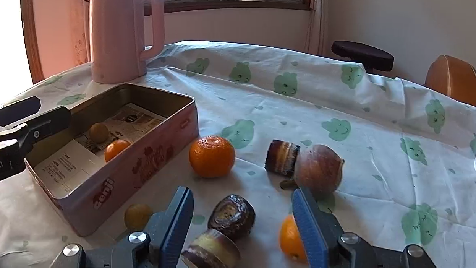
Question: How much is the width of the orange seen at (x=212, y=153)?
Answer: 0.045 m

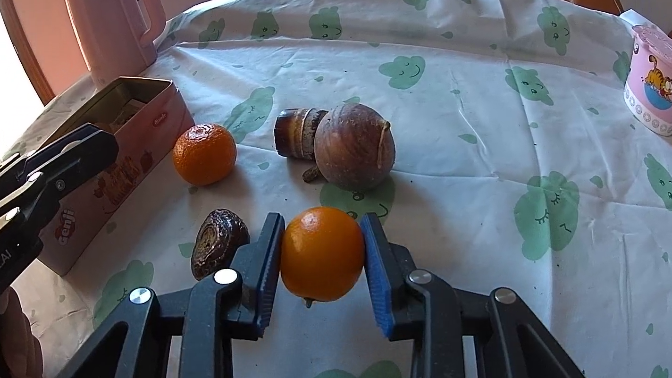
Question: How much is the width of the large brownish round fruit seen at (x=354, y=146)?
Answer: 0.043 m

